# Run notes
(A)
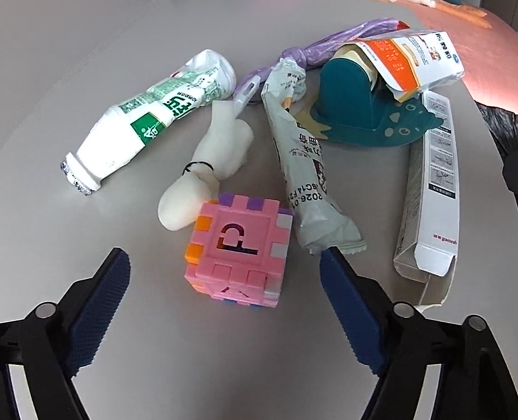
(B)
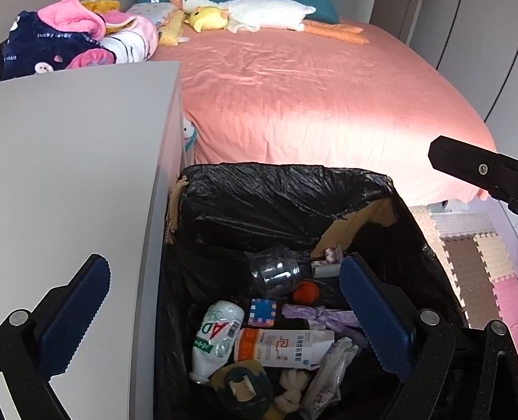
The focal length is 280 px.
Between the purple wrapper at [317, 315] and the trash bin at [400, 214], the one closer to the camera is the trash bin.
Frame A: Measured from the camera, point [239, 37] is 288 millimetres away.
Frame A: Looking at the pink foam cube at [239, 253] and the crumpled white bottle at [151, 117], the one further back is the crumpled white bottle.
